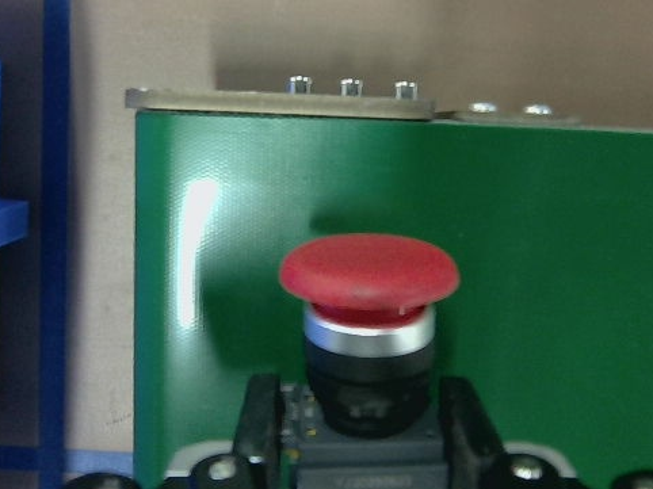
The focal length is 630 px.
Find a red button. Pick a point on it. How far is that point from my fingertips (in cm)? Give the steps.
Where the fingertips would meet: at (368, 412), depth ≈ 16.0 cm
Red button: at (389, 275), depth ≈ 13.6 cm
Ahead = object depth - fingertip depth = 13.6 - 16.0 = -2.4 cm
Right of the fingertips ≈ 0.3 cm
Down from the fingertips ≈ -3.8 cm
Straight-line distance = √(ahead² + right² + down²) = √((-2.4)² + 0.3² + (-3.8)²) = 4.5 cm
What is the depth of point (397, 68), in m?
0.231
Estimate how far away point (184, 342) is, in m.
0.173
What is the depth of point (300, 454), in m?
0.136
